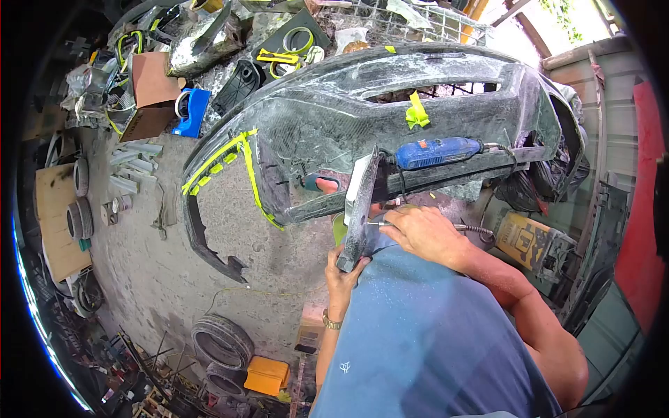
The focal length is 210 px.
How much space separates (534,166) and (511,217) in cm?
43.7

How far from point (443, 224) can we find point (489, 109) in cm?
29.3

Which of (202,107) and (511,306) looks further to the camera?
(202,107)

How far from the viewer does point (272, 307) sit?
1.62m

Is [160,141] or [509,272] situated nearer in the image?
[509,272]

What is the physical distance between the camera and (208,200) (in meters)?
1.42

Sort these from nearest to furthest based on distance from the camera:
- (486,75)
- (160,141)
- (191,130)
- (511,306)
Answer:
(511,306) → (486,75) → (191,130) → (160,141)

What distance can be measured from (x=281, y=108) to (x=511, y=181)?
1449mm

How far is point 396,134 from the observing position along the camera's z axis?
1.244 ft

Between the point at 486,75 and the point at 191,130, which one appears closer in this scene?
the point at 486,75

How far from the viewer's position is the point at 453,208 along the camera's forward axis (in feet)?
4.53

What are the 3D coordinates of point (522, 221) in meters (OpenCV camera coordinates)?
(1.253, 0.093, 1.118)

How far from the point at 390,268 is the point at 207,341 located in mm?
2578

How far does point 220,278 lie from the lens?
1.61 meters

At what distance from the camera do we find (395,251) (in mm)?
391

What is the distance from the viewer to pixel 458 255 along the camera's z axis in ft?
0.90

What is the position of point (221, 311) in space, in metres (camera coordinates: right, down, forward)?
(-1.221, 1.031, 1.679)

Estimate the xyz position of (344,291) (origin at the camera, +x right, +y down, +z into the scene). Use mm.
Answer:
(-1, 161, 392)

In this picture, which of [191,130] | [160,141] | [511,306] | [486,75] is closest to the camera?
[511,306]

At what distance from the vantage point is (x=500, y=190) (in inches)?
50.07

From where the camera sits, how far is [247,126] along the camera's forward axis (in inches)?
16.02

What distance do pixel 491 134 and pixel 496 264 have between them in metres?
0.32

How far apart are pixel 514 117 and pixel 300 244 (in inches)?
54.84
